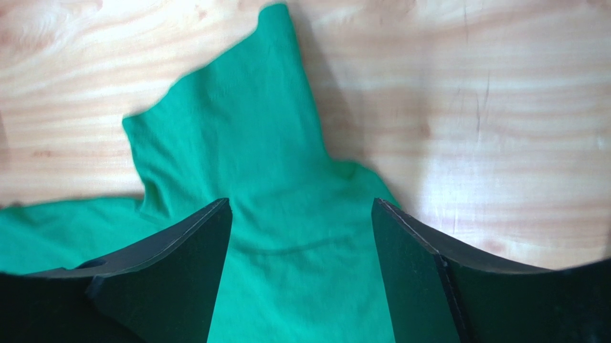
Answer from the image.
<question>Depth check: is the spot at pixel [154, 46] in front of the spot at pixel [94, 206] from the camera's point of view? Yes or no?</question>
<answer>Yes</answer>
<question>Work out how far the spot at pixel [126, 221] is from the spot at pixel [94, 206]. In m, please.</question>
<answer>approx 0.035 m</answer>
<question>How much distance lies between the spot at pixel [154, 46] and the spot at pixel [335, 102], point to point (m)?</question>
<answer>They're about 0.141 m apart.</answer>
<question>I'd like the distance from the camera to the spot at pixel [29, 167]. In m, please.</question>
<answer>About 0.288 m from the camera.</answer>
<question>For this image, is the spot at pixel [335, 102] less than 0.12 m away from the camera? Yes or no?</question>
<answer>No</answer>
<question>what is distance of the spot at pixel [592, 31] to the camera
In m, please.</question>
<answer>0.156 m from the camera.</answer>
